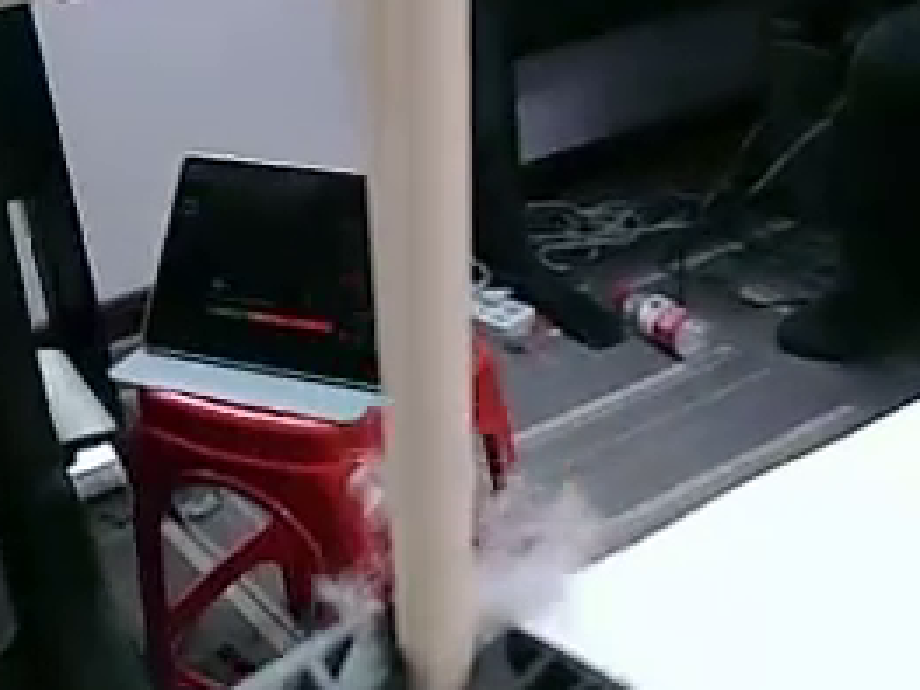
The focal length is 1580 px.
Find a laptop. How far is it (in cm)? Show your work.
Pixel: (264, 299)
Edge pixels: (243, 406), (280, 167)
Size in the image = sqrt((280 - 243)**2 + (406 - 167)**2) = 242 px
Real size ~ 21.3 cm
Distance from the camera = focal length * real size / size in the image = 1580 * 21.3 / 242 = 139.1 cm
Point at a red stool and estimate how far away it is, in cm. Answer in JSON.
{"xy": [292, 464], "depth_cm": 133.0}
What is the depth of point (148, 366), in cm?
139.8
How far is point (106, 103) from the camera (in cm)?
212.3
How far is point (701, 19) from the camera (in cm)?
271.5
